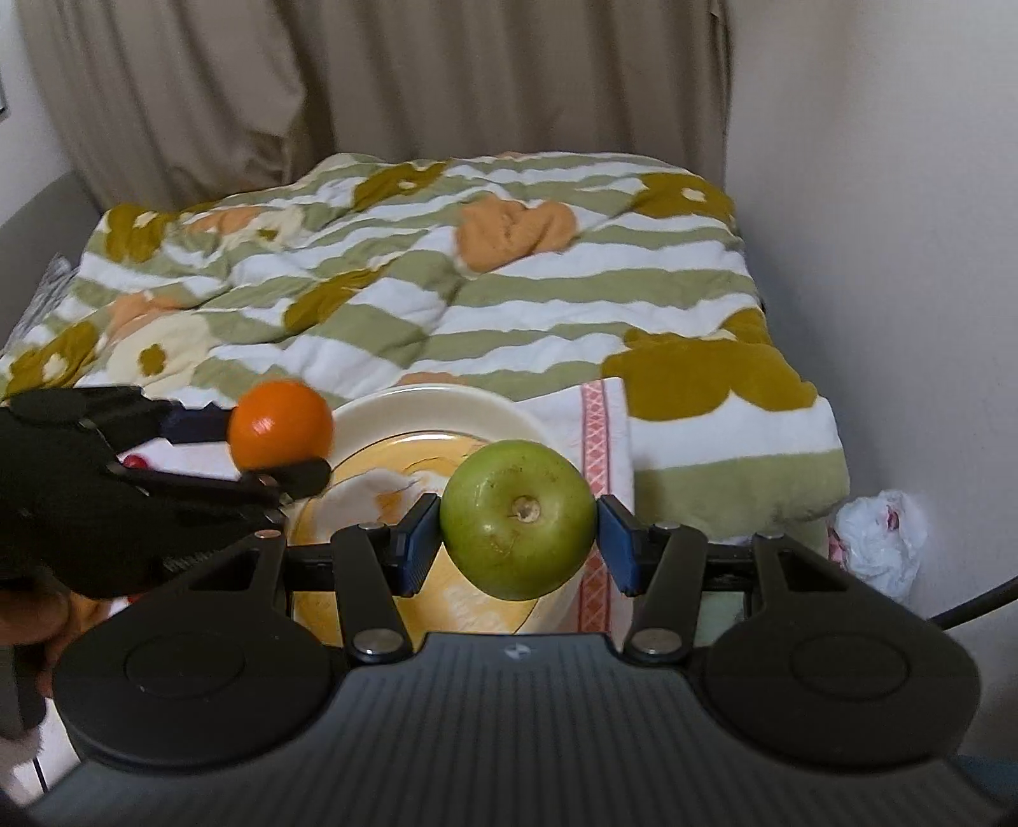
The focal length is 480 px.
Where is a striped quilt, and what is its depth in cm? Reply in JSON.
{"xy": [521, 277], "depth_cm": 75.8}
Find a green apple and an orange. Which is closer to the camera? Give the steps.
Green apple: pixel (517, 515), depth ~ 12.5 cm
Orange: pixel (280, 423), depth ~ 19.6 cm
Compare the depths: 12.5 < 19.6
Answer: green apple
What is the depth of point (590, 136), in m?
1.191
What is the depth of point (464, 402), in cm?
30.0
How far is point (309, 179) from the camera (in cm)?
112.4
